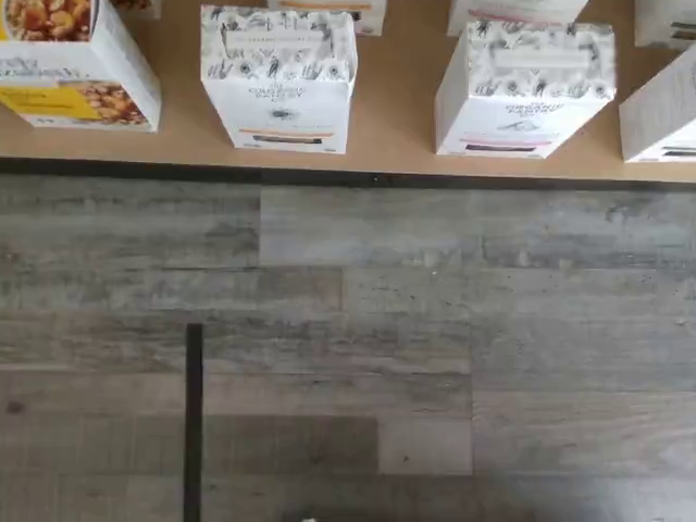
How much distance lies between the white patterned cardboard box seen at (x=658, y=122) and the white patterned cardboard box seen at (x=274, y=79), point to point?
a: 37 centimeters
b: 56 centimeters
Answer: a
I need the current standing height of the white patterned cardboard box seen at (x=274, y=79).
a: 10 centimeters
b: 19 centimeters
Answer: b
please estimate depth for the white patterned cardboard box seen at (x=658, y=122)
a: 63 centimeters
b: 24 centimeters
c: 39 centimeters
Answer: a
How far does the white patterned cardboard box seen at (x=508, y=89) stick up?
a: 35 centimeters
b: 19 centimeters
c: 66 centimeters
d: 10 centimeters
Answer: b
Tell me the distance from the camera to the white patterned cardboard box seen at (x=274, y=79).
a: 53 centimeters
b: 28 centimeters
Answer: a
